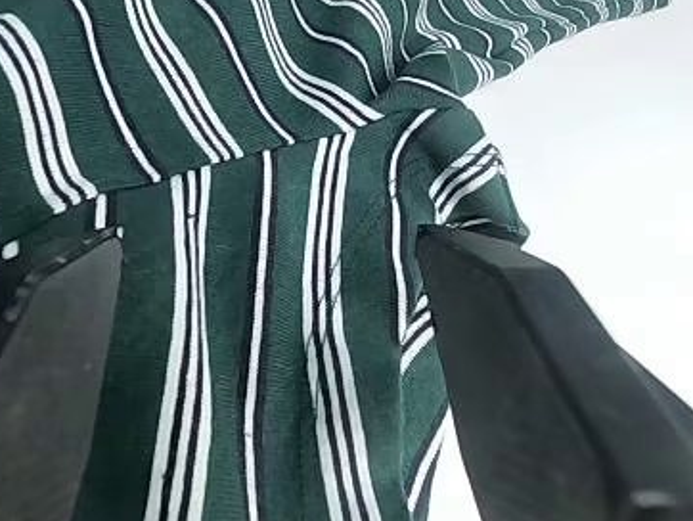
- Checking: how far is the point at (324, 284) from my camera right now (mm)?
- approx. 140 mm
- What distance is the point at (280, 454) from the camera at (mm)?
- approx. 121 mm
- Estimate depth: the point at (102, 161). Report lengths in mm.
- approx. 126 mm
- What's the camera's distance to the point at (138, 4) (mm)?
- approx. 149 mm
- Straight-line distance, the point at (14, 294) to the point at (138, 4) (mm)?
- approx. 114 mm
